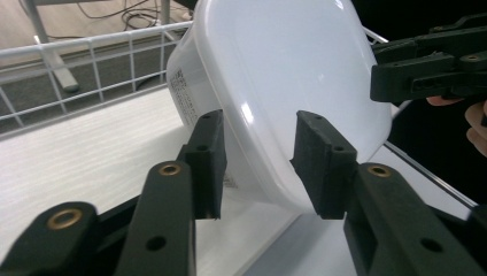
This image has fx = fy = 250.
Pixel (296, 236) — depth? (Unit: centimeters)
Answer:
36.8 centimeters
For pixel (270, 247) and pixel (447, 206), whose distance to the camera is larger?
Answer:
pixel (447, 206)
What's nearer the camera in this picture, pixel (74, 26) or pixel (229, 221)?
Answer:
pixel (229, 221)
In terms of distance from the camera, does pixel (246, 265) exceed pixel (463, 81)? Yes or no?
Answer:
yes
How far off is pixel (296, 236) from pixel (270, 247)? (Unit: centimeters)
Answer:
4.5 centimeters
